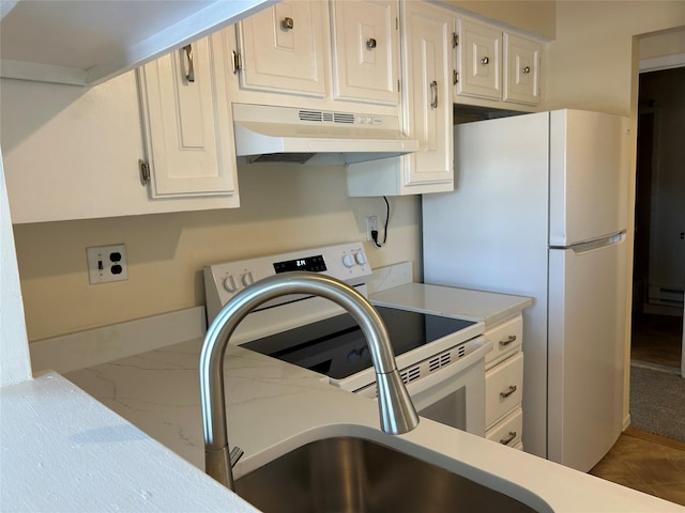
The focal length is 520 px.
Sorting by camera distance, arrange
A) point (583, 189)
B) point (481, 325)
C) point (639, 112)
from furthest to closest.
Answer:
1. point (639, 112)
2. point (583, 189)
3. point (481, 325)

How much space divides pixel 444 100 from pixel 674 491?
2.10 meters

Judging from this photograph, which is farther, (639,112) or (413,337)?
(639,112)

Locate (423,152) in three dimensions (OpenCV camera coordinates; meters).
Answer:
(0.33, -0.43, 2.14)

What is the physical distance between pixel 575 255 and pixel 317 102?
4.33ft

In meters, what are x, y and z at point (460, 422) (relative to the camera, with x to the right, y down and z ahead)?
(0.43, 0.60, 1.86)

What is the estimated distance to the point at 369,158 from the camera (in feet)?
6.98

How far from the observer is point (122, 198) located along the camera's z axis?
128 cm

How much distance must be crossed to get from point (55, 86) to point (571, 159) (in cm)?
189

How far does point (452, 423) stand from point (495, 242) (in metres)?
0.93

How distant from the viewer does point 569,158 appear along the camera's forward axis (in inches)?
85.0

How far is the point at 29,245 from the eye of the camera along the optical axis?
145 centimetres

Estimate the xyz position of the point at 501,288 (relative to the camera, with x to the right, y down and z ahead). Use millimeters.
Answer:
(741, 147, 2416)

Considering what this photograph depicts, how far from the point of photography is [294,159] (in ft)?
6.41

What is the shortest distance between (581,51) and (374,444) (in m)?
2.60

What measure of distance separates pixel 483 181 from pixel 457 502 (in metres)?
1.73

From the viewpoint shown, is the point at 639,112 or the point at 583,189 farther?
the point at 639,112

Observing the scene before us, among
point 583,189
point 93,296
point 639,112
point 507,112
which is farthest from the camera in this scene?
point 639,112

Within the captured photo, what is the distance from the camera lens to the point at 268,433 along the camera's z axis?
1092 mm

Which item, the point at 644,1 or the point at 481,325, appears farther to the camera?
the point at 644,1

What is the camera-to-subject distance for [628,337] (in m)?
2.83

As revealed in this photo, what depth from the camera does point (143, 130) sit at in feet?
4.26

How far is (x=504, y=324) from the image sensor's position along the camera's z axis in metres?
2.11
